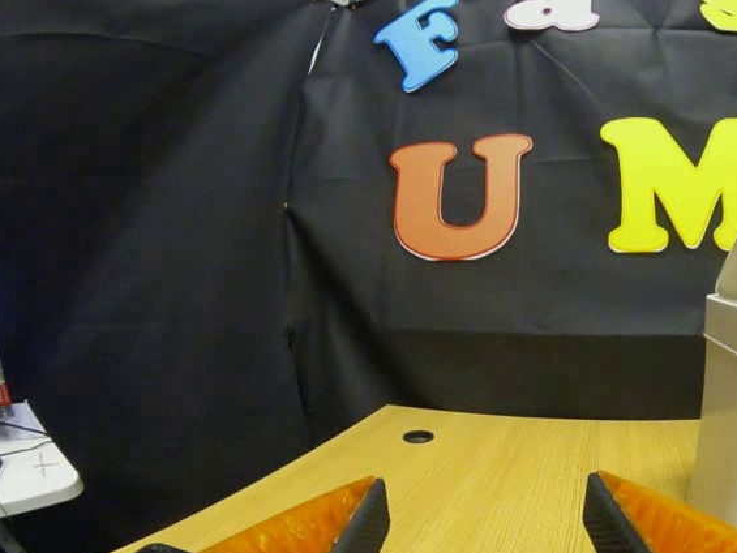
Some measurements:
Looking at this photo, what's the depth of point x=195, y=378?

Around 774 millimetres.

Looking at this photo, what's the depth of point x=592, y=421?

Around 619 millimetres.

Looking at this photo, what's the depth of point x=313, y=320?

Around 905 millimetres.

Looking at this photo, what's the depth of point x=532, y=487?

Around 430 millimetres.

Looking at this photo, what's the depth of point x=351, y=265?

Around 867 millimetres.

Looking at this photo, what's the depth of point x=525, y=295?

Around 705 millimetres.

